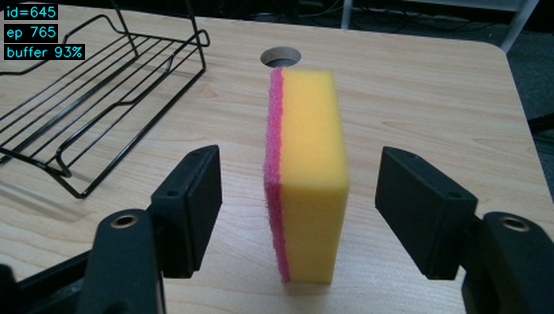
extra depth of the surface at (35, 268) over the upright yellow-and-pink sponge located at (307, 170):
0.099 m
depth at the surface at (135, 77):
0.342 m
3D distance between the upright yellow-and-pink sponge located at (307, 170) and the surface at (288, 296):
0.111 m
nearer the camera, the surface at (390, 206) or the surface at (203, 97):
the surface at (390, 206)
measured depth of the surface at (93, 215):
0.220 m
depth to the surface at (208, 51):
0.369 m
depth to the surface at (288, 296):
0.173 m
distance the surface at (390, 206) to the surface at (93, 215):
0.222 m
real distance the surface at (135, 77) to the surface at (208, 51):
0.096 m
